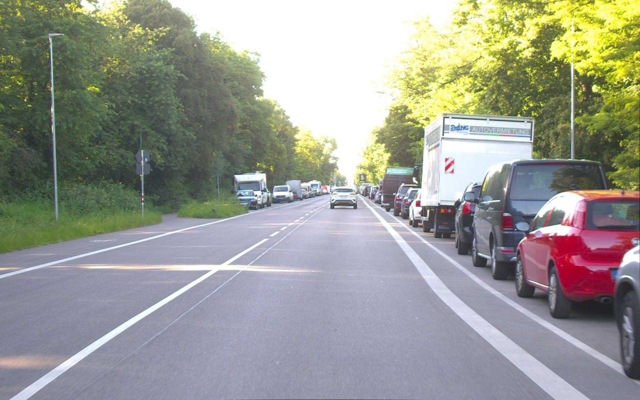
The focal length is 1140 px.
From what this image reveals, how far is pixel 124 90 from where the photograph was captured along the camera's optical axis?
2711 inches

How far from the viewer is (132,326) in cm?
1225

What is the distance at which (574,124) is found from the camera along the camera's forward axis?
44.7 meters

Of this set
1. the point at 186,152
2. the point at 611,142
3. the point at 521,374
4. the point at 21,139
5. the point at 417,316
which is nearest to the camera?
the point at 521,374

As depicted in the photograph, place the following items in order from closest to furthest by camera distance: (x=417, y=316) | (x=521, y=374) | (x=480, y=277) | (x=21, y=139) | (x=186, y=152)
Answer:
(x=521, y=374)
(x=417, y=316)
(x=480, y=277)
(x=21, y=139)
(x=186, y=152)

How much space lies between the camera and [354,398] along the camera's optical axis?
27.4 feet

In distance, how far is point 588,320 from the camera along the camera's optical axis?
13492 mm

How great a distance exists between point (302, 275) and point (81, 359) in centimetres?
951

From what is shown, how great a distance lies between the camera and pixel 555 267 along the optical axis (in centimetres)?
1360

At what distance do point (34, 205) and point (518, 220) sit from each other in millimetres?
33961

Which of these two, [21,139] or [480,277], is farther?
[21,139]

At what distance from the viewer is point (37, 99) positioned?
62.7m

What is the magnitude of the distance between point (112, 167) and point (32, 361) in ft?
214

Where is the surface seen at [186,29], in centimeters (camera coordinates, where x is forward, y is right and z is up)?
(7838, -902, 1135)

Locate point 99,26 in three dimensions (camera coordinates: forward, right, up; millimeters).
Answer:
(58384, -11174, 8595)

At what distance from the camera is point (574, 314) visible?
42.5ft

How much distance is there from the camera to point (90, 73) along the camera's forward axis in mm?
56735

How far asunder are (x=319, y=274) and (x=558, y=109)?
27661mm

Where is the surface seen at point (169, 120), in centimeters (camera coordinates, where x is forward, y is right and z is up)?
(7529, -981, 495)

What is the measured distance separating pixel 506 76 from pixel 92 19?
2263 cm

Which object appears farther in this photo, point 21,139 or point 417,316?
point 21,139

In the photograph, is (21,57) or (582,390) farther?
(21,57)

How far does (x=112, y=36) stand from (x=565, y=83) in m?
24.2
